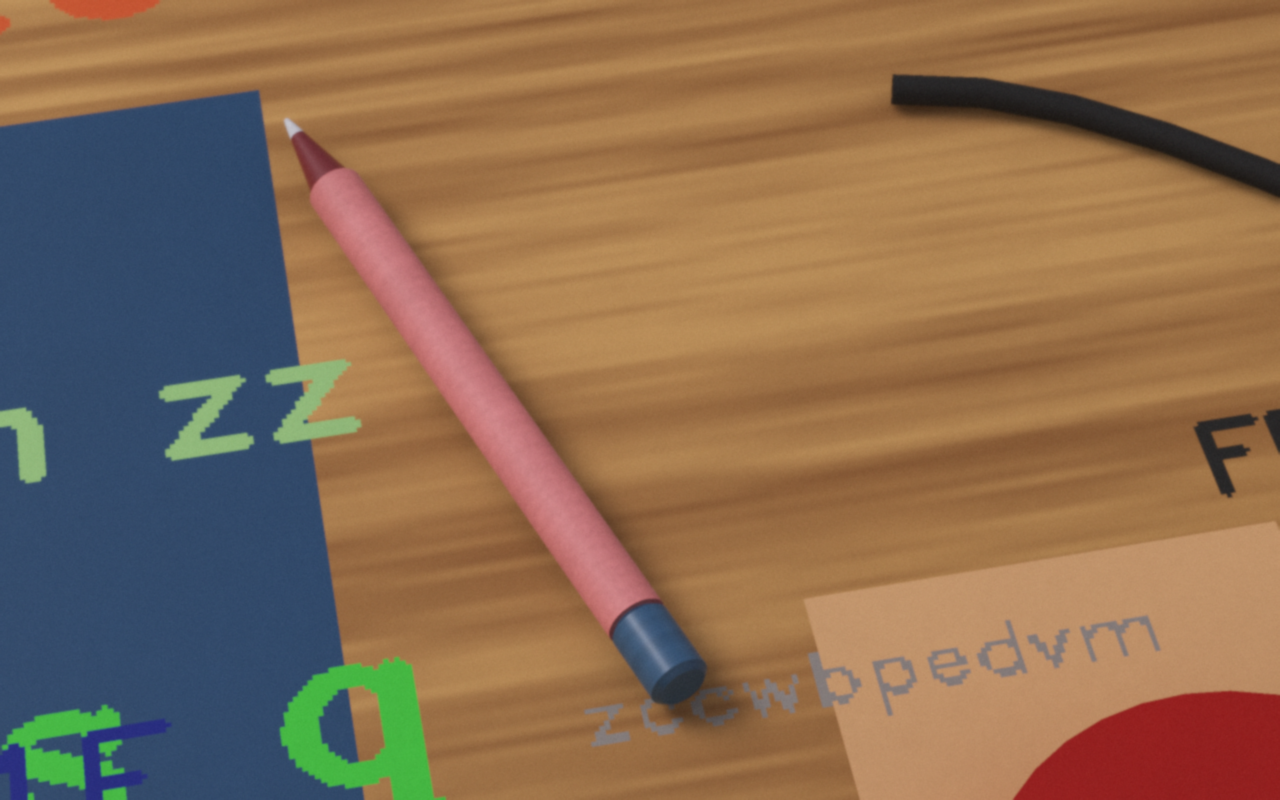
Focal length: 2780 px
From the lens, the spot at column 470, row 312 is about 427 mm away.
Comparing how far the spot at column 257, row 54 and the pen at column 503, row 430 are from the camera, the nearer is the pen at column 503, row 430.
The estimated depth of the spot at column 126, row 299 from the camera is 430 mm.
